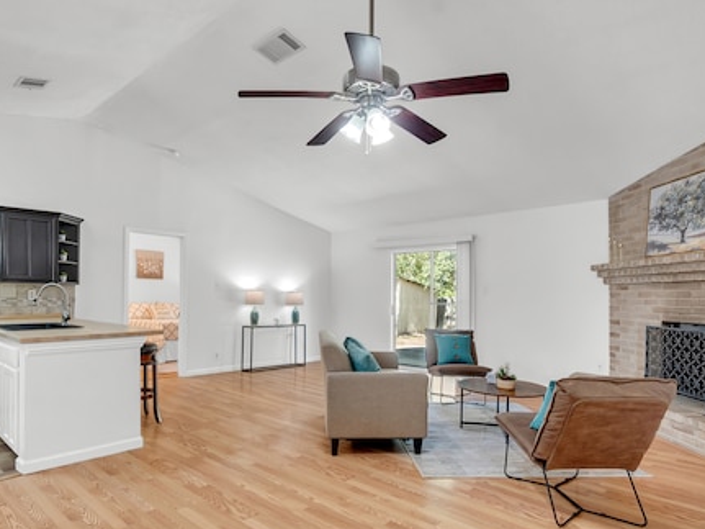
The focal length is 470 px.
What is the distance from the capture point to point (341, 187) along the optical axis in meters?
6.66

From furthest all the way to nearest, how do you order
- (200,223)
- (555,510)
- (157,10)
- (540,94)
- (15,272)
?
(200,223)
(15,272)
(540,94)
(157,10)
(555,510)

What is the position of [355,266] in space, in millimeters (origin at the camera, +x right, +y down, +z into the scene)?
(43, 47, 8393)

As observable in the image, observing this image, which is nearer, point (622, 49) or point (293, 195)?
point (622, 49)

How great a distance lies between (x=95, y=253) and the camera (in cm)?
582

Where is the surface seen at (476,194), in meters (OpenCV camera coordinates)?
(1.57, -0.88, 6.10)

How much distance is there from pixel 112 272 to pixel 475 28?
5.01 meters

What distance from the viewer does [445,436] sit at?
156 inches

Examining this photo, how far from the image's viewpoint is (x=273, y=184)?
6.91 m

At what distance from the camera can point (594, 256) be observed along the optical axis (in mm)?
5622

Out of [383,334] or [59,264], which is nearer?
[59,264]

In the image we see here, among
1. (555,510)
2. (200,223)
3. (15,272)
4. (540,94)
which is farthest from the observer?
(200,223)

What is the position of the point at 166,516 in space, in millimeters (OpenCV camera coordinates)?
(-1034, 1395, 2461)

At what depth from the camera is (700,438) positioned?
12.0 ft

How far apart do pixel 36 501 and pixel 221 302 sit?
183 inches

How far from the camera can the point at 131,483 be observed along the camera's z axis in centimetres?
287

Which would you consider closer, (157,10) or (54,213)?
(157,10)

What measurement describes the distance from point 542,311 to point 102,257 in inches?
223

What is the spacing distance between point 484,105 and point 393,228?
364 cm

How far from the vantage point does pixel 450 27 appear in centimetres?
350

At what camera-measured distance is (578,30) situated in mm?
3345

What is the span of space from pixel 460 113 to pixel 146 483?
398 cm

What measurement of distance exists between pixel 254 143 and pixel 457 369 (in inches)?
141
